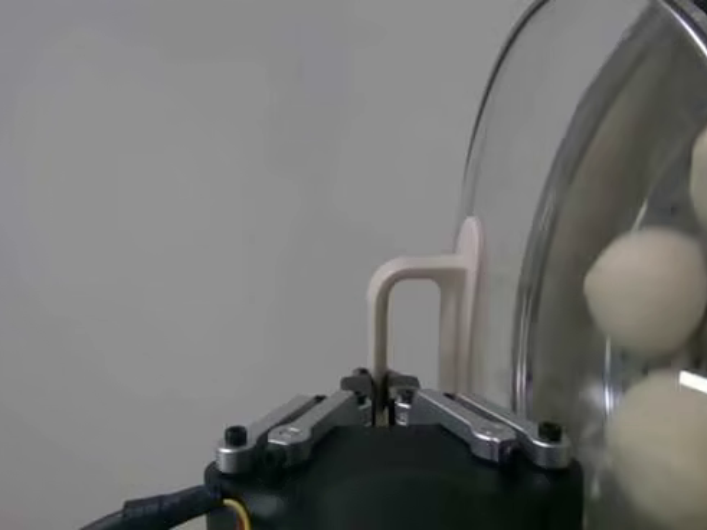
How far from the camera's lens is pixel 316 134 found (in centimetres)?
54.1

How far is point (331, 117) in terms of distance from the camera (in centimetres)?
53.8

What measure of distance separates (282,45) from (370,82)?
0.11 metres

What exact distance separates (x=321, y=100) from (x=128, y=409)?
44.3cm

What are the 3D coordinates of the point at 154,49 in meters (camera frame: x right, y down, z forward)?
(-0.223, -0.241, 0.529)

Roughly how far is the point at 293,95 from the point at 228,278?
0.22m

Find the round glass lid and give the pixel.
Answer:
(565, 173)

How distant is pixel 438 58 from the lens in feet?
1.73

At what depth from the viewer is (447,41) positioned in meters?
0.52

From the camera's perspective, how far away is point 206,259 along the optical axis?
0.56m

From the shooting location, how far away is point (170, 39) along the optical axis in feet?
1.73

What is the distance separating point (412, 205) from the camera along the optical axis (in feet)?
1.80

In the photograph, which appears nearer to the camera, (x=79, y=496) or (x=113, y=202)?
(x=113, y=202)

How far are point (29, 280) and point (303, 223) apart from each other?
1.086 feet

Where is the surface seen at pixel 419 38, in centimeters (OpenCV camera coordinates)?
(7.3, -25.1, 52.4)

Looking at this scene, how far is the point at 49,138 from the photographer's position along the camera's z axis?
1.766ft
